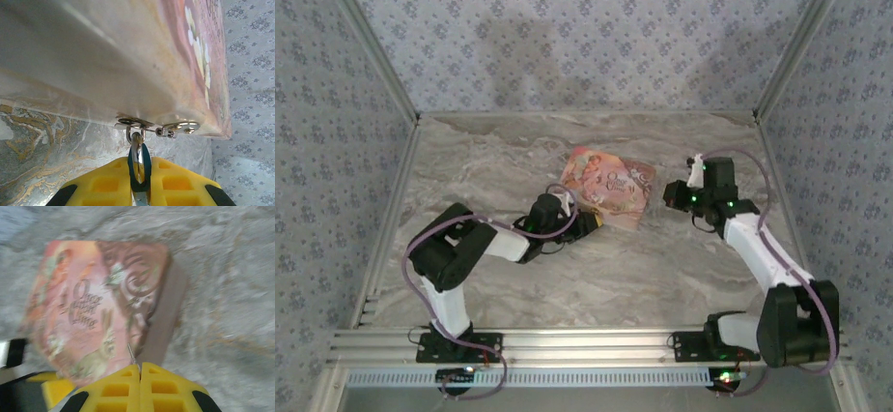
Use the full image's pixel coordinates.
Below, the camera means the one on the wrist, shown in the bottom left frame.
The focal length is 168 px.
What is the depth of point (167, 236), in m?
0.27
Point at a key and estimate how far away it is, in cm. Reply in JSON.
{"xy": [131, 354], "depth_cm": 16.5}
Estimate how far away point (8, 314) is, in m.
0.52
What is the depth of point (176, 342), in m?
0.23
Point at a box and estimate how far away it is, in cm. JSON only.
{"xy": [98, 304], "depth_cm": 20.0}
